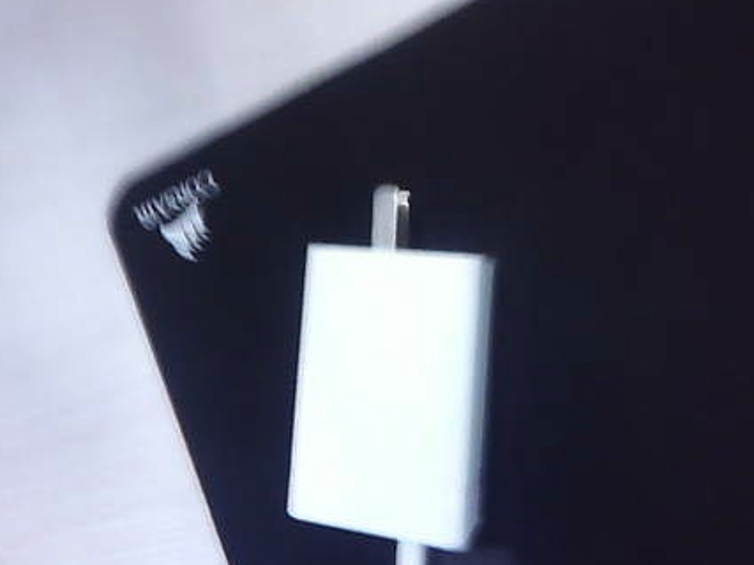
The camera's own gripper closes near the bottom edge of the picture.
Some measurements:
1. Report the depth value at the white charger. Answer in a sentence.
The distance between the lens and the white charger is 19.8 cm.
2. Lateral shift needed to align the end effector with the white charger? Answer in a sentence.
The lateral shift required before the jaws line up with the white charger is 3.1 cm to the right.
